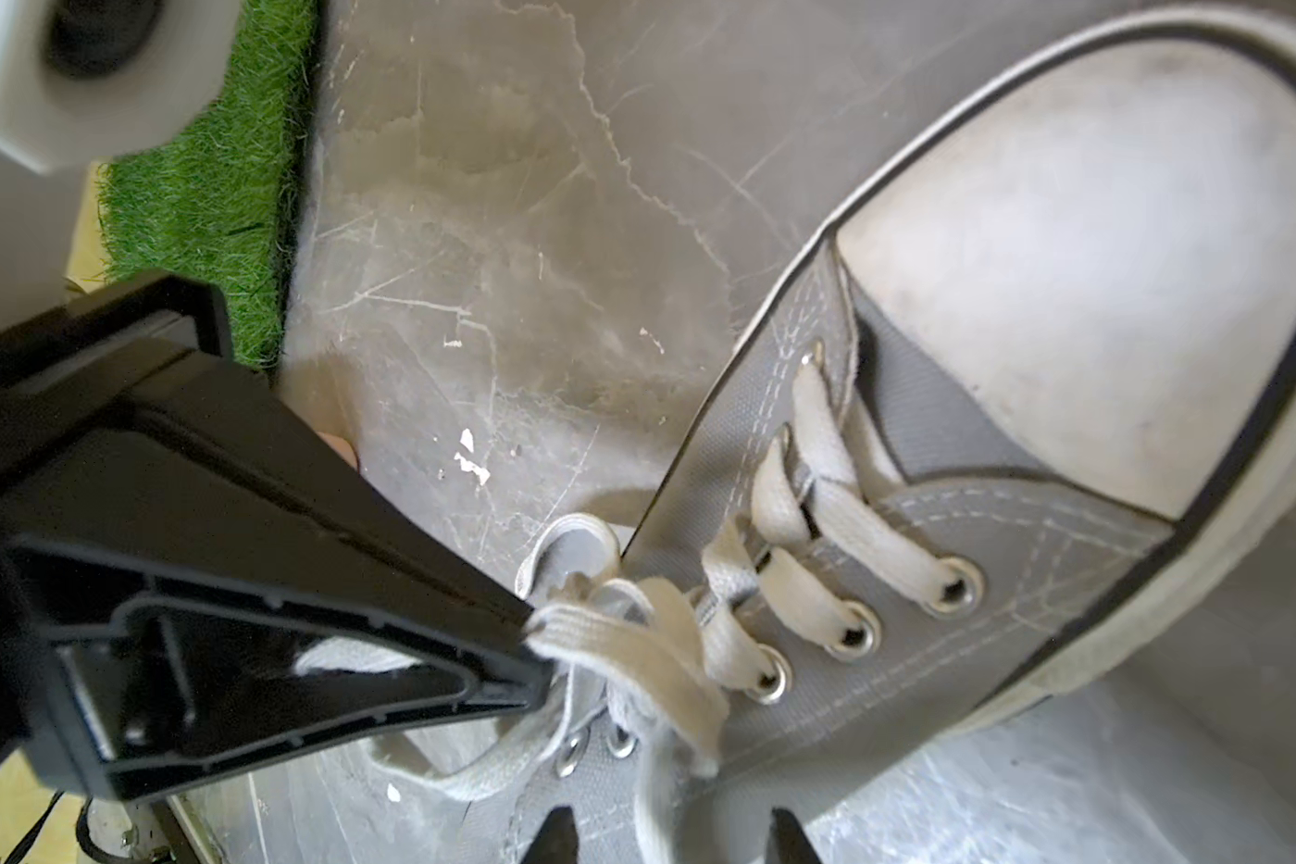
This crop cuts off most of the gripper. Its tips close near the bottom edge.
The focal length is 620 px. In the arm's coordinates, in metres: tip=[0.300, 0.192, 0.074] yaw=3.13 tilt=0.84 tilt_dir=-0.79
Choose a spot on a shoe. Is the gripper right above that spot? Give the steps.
Shoe: at (1042, 382)
Where the gripper would land: (739, 794)
Offset right in the image: about 0.049 m
Offset up in the image: about 0.064 m
Image right, in the arm's axes = (cos(yaw), sin(yaw)) = (cos(3.13), sin(3.13)) = (-1.000, 0.012)
Image up, in the arm's axes = (-sin(yaw), cos(yaw)) = (-0.012, -1.000)
Move = offset right * image right + offset up * image up = 0.049 * (-1.000, 0.012) + 0.064 * (-0.012, -1.000) = (-0.050, -0.063) m
New position = tip + move = (0.300, 0.192) + (-0.050, -0.063) = (0.250, 0.129) m
Length of the move = sqrt((-0.050)^2 + (-0.063)^2) = 0.080 m
Lined up (within 0.02 m)? 0.080 >= 0.02, so no
